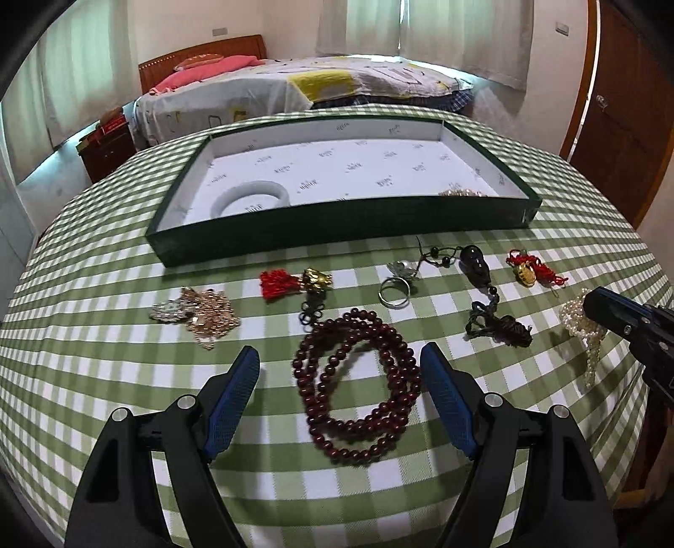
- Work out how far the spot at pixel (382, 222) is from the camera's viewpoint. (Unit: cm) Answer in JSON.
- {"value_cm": 17.5}
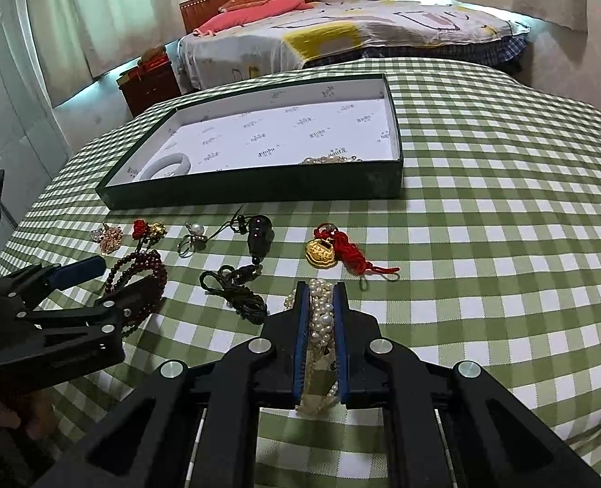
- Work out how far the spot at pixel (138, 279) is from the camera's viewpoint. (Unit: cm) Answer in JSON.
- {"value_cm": 21.1}
